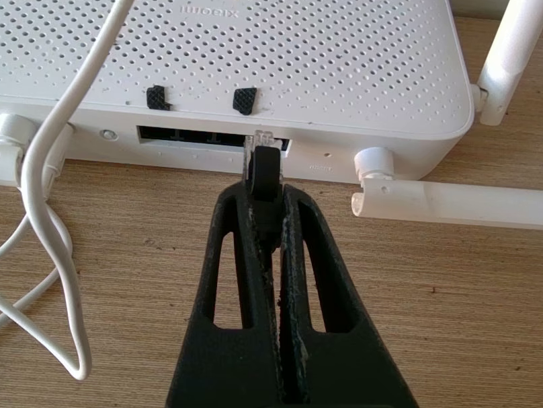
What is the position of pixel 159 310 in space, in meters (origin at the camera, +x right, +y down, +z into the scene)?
(-0.045, 0.043, 0.172)

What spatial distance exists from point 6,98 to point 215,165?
9.0 cm

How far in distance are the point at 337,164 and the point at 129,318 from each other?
11.0 cm

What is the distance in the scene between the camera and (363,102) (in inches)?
7.26

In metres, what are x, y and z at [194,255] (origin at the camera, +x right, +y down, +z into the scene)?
(-0.033, 0.022, 0.185)

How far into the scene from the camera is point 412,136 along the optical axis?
7.16 inches

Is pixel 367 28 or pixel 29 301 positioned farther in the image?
pixel 367 28

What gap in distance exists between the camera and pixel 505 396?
0.17m

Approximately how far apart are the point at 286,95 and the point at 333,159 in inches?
1.36

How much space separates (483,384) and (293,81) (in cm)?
14.1

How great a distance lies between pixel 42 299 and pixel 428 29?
0.20 metres

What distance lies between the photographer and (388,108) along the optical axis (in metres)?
0.18

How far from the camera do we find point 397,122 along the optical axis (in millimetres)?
182

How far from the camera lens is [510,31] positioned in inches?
7.64

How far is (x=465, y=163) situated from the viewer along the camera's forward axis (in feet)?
0.75

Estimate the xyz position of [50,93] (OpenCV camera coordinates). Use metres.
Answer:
(-0.088, -0.044, 0.167)

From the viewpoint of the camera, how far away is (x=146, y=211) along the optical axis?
19.3 centimetres

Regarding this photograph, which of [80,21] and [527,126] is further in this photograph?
[527,126]

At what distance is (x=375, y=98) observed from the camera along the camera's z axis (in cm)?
18.6

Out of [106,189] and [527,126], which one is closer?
[106,189]
